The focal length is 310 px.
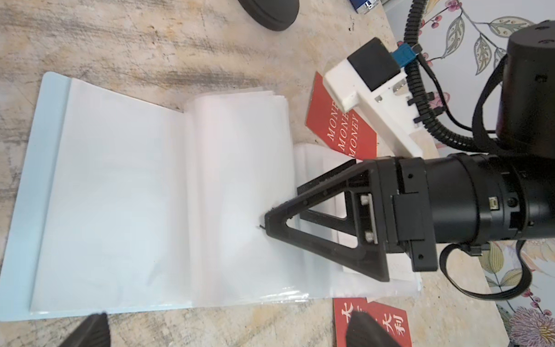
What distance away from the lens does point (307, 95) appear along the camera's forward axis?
399mm

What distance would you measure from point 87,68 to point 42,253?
124 mm

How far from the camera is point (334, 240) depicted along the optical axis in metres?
0.268

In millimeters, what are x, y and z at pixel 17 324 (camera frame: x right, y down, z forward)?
(-140, 76, 151)

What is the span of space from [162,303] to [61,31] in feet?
0.642

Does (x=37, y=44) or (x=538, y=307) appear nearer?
(x=37, y=44)

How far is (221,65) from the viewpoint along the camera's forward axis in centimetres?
30.4

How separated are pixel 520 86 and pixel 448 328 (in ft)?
1.359

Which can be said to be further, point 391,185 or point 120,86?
point 120,86

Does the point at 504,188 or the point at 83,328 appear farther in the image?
the point at 504,188

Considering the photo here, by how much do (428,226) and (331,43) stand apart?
35.8 cm

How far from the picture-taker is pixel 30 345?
15.3cm

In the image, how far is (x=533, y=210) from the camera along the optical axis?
20.0 cm

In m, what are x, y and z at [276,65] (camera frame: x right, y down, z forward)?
(-0.004, -0.121, 0.368)

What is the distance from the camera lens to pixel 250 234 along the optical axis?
0.229 m

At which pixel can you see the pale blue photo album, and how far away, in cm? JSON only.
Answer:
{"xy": [17, 270], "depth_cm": 15.5}

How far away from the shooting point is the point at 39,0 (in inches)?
7.57

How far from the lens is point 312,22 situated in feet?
1.493
